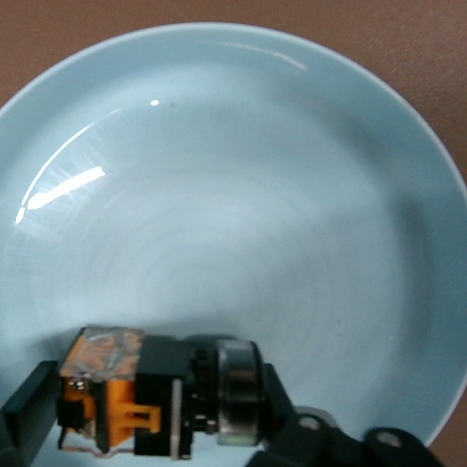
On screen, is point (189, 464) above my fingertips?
No
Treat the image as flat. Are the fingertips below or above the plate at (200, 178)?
Below
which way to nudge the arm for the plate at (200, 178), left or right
Right
